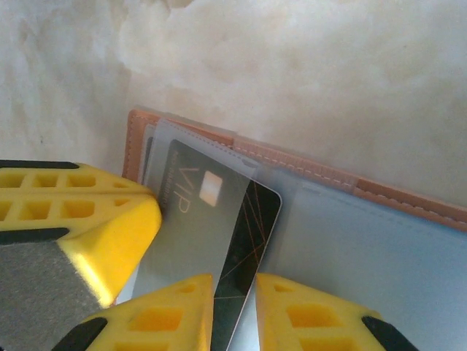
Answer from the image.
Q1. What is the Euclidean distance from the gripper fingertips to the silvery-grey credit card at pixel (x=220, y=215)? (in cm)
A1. 2.6 cm.

